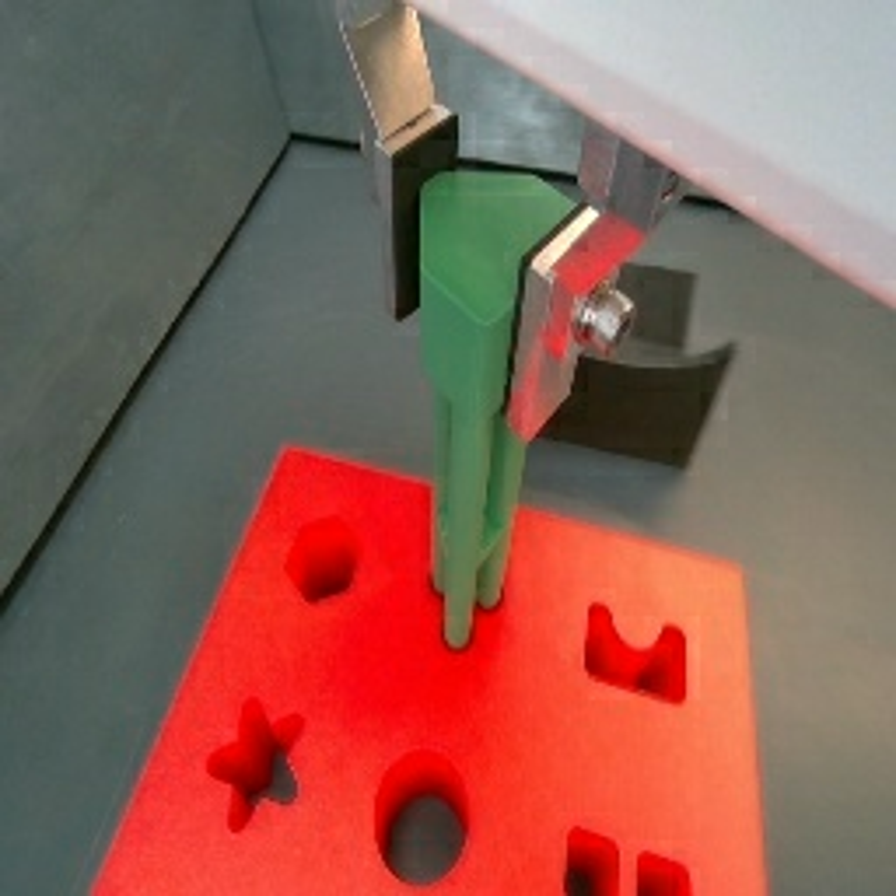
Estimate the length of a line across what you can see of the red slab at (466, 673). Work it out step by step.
Real span ≈ 23.5 cm
Edges: (187, 673), (747, 673)
Span in pixels = 747 - 187 = 560 px
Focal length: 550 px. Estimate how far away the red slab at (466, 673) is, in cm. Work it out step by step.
Depth = focal length × real span / span in pixels = 550 × 23.5 / 560 = 23.1 cm
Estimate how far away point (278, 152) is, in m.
0.526
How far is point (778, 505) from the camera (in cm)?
32.6
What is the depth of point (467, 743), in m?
0.215
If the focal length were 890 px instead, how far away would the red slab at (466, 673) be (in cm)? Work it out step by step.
Depth = focal length × real span / span in pixels = 890 × 23.5 / 560 = 37.3 cm
